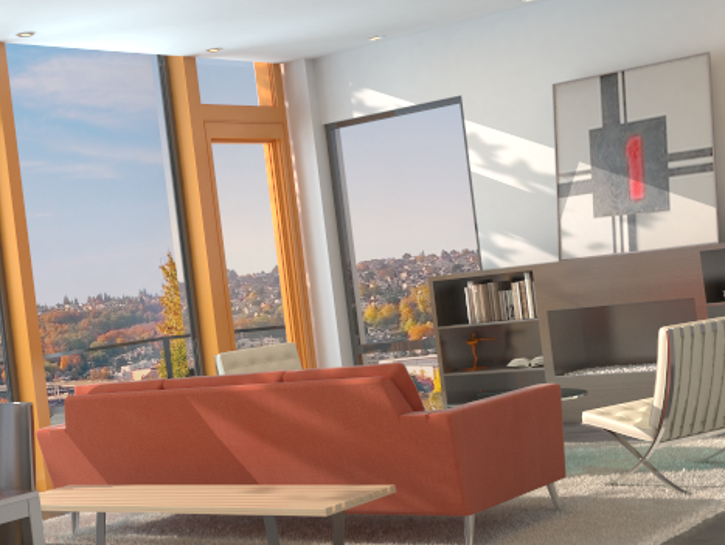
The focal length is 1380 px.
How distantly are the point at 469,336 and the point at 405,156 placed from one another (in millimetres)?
1661

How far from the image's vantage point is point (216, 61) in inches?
450

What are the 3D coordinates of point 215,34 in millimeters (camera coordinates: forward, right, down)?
(10219, -1101, -1771)

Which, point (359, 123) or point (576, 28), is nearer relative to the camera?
point (576, 28)

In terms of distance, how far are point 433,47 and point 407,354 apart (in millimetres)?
2571

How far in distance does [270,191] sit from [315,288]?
3.03 feet

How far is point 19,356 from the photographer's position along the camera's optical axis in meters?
9.40

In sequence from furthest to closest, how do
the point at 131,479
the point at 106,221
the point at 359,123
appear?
the point at 359,123
the point at 106,221
the point at 131,479

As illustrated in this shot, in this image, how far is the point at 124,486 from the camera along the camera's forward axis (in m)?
6.65

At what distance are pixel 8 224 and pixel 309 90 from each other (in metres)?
3.45

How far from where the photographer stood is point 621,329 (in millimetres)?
9805

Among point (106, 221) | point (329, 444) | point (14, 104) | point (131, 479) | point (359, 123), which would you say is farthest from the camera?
point (359, 123)

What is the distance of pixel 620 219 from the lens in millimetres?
10123

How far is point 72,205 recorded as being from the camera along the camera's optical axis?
10.1 meters

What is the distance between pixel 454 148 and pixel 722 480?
5029mm

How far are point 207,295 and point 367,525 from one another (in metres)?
4.61

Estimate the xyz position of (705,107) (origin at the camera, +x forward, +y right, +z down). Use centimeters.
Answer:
(985, 238, -115)

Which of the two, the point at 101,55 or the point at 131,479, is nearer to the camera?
the point at 131,479

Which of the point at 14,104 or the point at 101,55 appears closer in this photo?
the point at 14,104

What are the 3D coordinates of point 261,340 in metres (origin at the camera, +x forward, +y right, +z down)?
(11.56, -0.85, 0.57)

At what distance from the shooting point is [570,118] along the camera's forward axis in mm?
10450

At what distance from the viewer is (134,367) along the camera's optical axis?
10.4 meters

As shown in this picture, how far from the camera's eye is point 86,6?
8655 mm
